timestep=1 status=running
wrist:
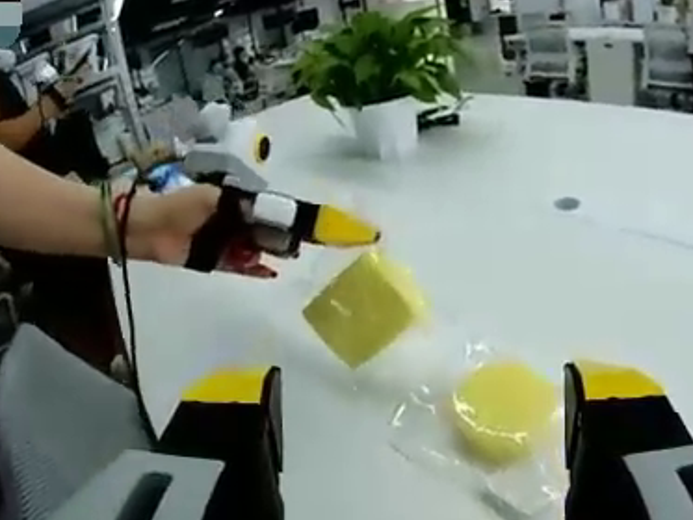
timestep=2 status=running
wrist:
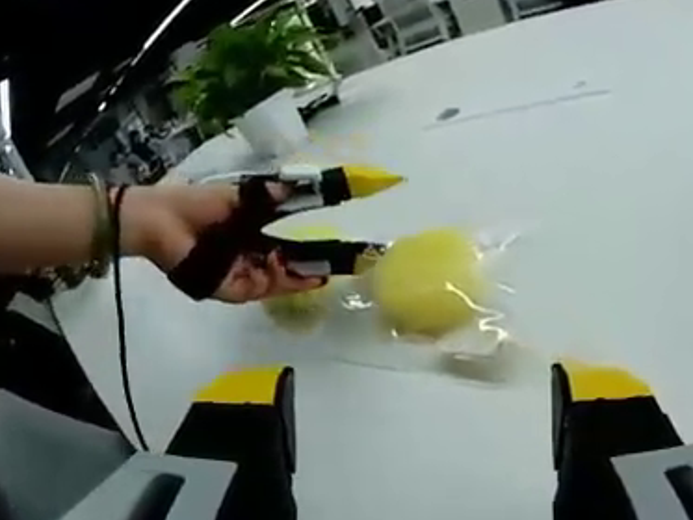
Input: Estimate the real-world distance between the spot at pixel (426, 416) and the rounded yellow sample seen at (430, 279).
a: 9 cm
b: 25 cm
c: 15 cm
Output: a
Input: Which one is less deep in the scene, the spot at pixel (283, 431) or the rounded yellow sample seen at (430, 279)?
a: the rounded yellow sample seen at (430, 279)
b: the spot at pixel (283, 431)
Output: b
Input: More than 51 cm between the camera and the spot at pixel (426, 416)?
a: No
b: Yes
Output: a
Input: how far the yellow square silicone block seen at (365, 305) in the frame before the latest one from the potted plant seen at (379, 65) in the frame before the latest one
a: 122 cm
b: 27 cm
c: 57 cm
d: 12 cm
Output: c
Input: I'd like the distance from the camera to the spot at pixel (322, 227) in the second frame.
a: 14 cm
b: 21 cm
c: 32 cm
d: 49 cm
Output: d
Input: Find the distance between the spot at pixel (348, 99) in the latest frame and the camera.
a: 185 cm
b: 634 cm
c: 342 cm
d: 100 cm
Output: d
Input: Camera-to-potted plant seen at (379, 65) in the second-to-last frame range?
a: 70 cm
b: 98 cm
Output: a
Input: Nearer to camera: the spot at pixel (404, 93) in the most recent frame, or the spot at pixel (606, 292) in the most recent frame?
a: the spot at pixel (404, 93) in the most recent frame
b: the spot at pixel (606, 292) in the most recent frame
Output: b
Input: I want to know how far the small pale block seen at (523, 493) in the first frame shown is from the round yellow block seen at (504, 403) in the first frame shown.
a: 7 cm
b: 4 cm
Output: a
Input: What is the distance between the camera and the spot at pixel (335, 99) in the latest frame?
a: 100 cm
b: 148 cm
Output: a
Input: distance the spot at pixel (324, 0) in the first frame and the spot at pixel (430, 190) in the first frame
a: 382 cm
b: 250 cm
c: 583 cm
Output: c
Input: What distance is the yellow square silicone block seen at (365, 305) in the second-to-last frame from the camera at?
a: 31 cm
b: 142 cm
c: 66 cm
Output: a
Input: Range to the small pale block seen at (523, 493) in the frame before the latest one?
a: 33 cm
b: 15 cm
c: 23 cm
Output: c
